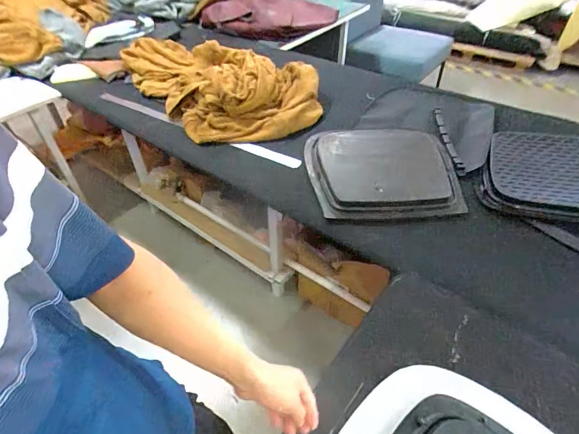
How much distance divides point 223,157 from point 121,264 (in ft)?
3.09

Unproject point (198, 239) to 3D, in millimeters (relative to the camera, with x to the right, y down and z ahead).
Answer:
(-456, 111, 1778)

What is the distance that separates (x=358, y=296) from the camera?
4.472 ft

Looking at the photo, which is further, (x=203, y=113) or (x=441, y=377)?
(x=203, y=113)

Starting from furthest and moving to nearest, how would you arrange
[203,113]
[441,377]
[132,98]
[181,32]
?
1. [181,32]
2. [132,98]
3. [203,113]
4. [441,377]

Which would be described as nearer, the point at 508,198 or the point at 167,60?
the point at 508,198

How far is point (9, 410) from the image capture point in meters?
0.22

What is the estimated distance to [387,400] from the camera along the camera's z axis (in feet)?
2.12

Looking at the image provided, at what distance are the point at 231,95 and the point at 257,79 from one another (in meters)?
0.12

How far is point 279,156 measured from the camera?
123.8 cm

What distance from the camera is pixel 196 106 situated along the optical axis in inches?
52.28

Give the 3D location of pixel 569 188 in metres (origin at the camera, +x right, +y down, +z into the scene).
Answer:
(0.711, -0.072, 0.956)

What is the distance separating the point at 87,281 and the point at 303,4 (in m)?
2.31

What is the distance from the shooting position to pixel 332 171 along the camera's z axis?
1112 mm

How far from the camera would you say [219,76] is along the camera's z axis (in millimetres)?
1316

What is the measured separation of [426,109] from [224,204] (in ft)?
3.10

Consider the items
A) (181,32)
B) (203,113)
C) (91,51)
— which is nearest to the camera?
(203,113)

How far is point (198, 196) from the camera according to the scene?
173.7 centimetres

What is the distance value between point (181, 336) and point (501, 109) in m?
1.29

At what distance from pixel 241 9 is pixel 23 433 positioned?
6.880 feet

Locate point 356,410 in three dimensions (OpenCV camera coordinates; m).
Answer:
(0.113, 0.335, 0.631)

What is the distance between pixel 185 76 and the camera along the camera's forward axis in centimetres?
151.0

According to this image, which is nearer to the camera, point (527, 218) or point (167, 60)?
point (527, 218)
